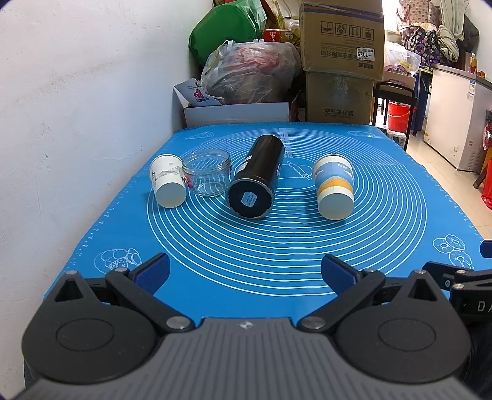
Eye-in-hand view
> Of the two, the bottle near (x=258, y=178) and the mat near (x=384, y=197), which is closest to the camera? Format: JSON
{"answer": "bottle"}
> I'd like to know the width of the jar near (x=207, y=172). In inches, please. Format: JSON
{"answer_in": 3.2}
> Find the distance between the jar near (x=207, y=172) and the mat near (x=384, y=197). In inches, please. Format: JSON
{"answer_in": 12.5}
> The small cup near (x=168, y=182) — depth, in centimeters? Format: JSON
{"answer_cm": 34.8}
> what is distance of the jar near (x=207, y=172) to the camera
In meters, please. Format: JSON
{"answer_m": 0.379}
